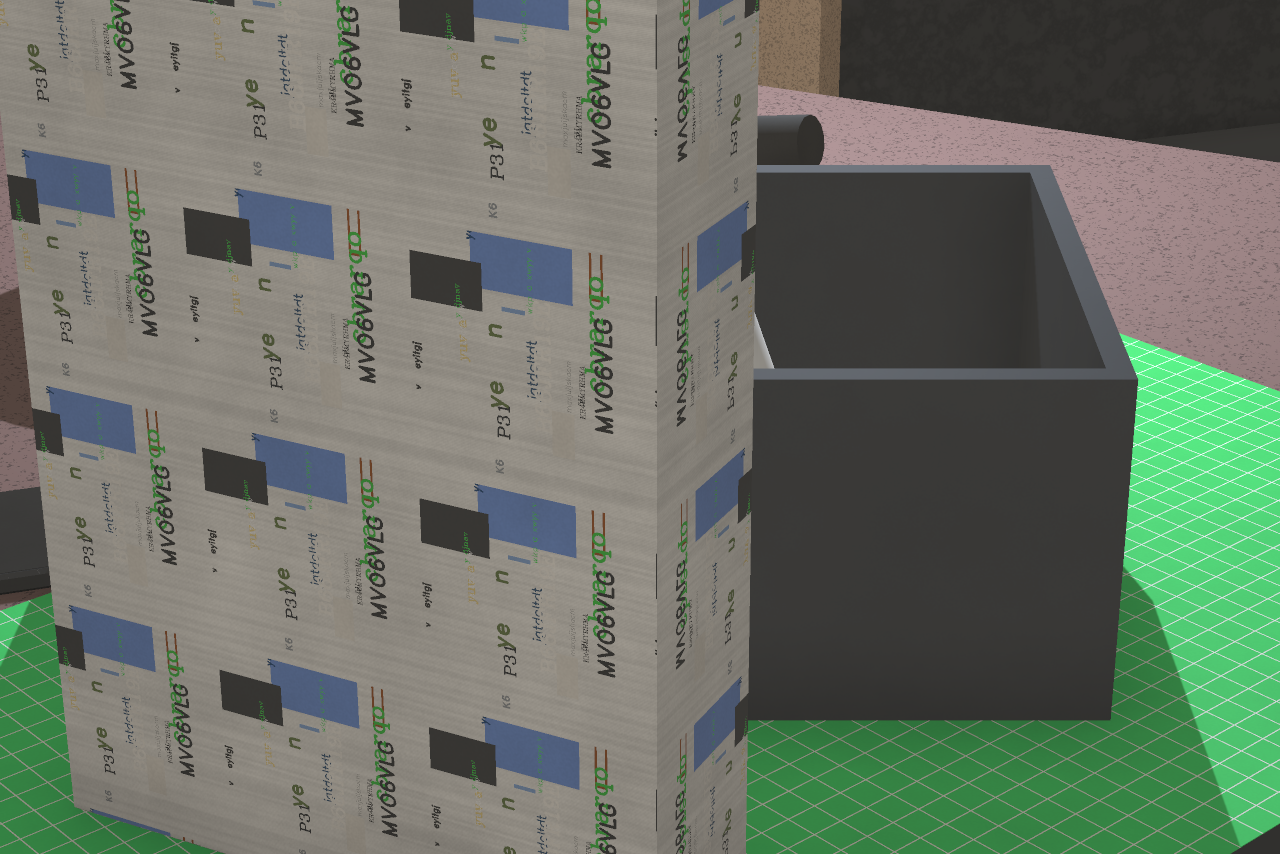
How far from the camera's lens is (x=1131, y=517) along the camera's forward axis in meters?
0.996

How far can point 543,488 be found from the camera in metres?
0.686

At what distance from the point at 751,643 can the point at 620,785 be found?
14.8 cm

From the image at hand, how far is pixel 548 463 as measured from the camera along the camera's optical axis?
2.239 ft

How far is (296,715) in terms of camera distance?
0.758m

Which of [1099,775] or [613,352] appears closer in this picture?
[613,352]

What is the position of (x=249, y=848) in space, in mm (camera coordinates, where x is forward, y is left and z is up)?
(787, 115, -124)

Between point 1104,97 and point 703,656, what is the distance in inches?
129.40

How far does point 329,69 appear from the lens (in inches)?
26.30

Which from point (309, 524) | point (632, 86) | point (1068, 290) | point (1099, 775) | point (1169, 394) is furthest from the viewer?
point (1169, 394)

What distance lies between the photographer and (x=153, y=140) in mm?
703

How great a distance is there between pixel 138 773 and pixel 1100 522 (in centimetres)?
30.4

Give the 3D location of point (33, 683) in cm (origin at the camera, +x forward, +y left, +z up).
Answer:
(88.6, 20.1, -8.5)

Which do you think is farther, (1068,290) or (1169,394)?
(1169,394)

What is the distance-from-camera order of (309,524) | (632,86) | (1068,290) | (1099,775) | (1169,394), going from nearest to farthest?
(632,86)
(309,524)
(1099,775)
(1068,290)
(1169,394)

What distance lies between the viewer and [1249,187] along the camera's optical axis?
1331 mm

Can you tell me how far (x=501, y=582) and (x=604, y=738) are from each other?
0.050m

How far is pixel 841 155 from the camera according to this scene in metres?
1.377

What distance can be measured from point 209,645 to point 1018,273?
37.7 centimetres

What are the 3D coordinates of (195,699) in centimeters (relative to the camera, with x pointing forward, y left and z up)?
(77.4, 12.9, -7.9)

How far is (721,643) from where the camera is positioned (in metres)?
0.727

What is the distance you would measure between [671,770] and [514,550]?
7.4cm

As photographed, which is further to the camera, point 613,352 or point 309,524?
point 309,524
